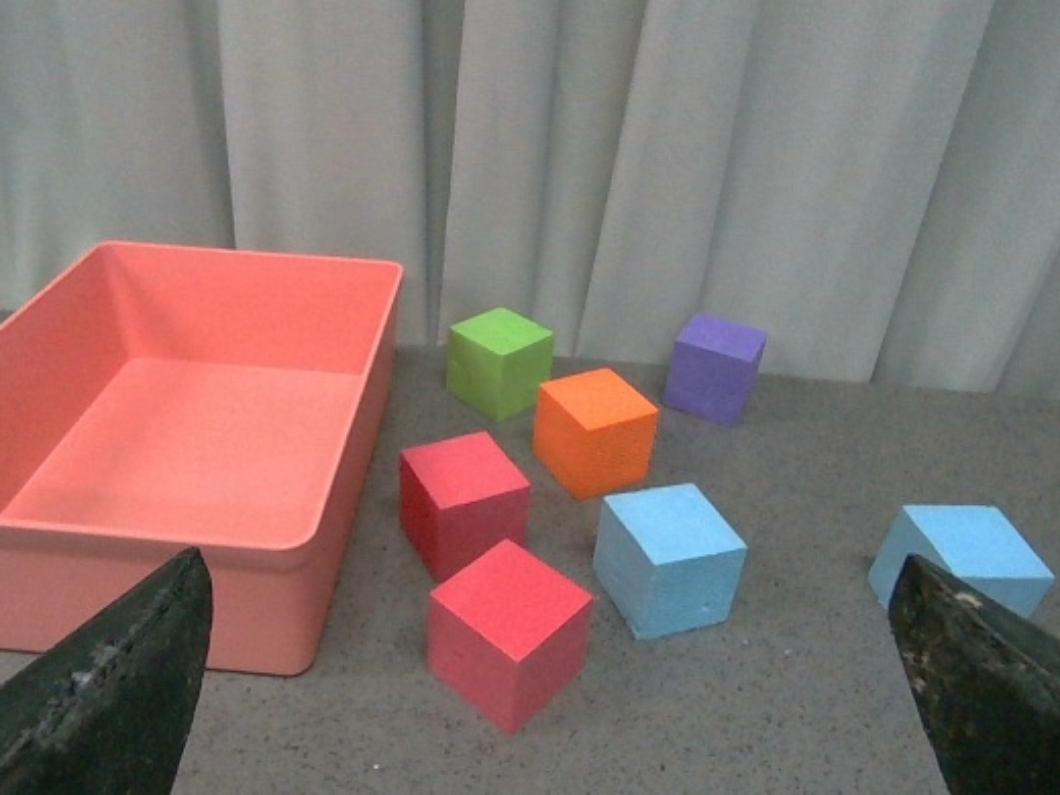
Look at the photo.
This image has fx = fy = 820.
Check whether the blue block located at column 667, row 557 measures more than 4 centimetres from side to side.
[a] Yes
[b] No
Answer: a
